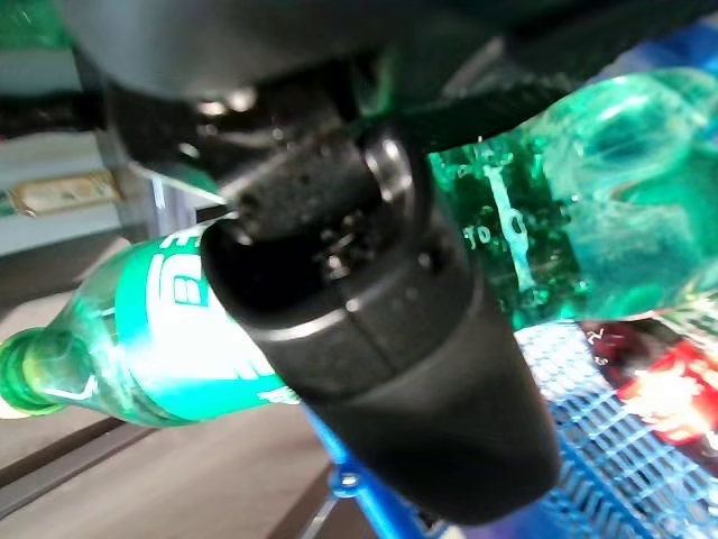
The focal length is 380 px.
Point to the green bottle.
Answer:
(169, 338)

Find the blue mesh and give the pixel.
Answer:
(628, 473)

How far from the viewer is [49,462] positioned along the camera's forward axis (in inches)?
20.29
